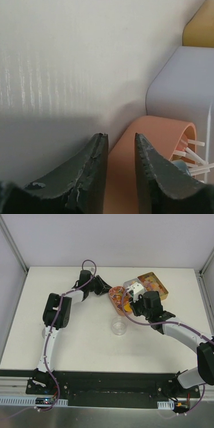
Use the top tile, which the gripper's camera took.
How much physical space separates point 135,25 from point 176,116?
0.081 meters

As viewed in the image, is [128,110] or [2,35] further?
[128,110]

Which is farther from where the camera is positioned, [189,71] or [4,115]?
[189,71]

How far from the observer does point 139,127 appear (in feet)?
0.586

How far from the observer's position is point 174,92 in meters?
0.201

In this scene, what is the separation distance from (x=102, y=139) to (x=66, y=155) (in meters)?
0.024

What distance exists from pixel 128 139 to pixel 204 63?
0.106 m

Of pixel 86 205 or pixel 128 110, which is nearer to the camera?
pixel 86 205

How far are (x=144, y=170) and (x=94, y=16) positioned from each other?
0.089 metres

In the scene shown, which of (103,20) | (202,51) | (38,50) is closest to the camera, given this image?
(38,50)

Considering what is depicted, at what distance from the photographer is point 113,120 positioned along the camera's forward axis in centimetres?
17.3

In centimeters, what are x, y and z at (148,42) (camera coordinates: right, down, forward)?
(3.4, -5.3, 20.1)

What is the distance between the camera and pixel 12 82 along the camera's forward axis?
0.329 ft

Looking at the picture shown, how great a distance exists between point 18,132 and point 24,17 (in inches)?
1.84

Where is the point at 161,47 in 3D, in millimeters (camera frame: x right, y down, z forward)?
(50, -54, 224)

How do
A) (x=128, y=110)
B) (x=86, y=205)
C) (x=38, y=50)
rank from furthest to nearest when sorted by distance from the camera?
(x=128, y=110) > (x=38, y=50) > (x=86, y=205)

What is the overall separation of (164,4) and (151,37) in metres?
0.037

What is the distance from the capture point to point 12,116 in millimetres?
103

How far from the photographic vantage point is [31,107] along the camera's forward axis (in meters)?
0.111

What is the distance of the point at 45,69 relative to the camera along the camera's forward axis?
0.372 feet

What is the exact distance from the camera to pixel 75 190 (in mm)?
68

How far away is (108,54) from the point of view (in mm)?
155

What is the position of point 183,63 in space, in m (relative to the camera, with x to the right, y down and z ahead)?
(0.071, -0.040, 0.227)
